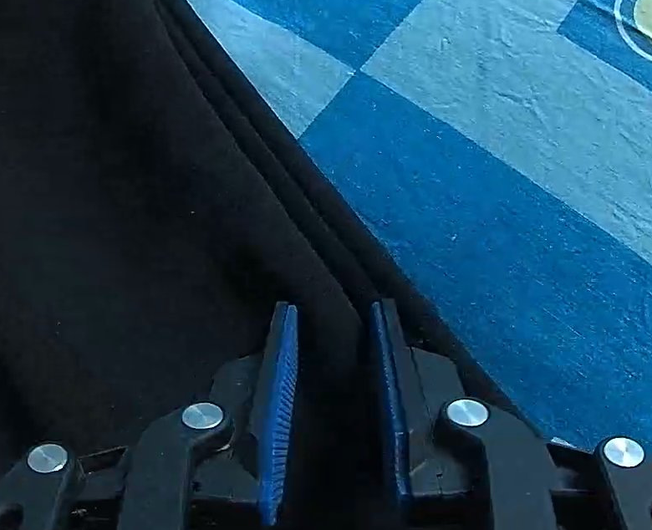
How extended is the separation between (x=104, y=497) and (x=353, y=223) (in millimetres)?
86

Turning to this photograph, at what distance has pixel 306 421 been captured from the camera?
119mm

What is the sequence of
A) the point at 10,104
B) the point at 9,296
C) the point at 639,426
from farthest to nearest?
the point at 10,104, the point at 9,296, the point at 639,426

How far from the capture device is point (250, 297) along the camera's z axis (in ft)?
0.417

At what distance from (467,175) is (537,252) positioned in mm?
27

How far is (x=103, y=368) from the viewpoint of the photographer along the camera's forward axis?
0.127m

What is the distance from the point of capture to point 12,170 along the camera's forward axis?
14.4 cm

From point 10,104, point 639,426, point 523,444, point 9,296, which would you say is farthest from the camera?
point 10,104

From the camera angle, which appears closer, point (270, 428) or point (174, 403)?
point (270, 428)

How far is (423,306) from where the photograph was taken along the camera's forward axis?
0.121 metres

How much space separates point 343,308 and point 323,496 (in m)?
0.047

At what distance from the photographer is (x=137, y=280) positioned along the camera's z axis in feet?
0.437

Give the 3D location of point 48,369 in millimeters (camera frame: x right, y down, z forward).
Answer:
(-77, 32, 126)

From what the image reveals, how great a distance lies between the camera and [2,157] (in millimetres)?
145

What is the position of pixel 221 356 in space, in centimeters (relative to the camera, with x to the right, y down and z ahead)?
(-2.6, 2.3, 12.6)

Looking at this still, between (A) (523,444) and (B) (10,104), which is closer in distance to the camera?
(A) (523,444)

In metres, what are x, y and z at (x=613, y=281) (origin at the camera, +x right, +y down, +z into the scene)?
(0.072, 0.006, 0.115)

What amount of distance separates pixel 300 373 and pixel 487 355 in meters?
0.045

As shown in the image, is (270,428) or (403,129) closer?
(270,428)

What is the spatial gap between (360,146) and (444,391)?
0.245 ft

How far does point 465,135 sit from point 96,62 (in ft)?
0.394

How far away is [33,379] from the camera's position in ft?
0.414

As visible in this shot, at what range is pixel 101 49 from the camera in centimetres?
14.9
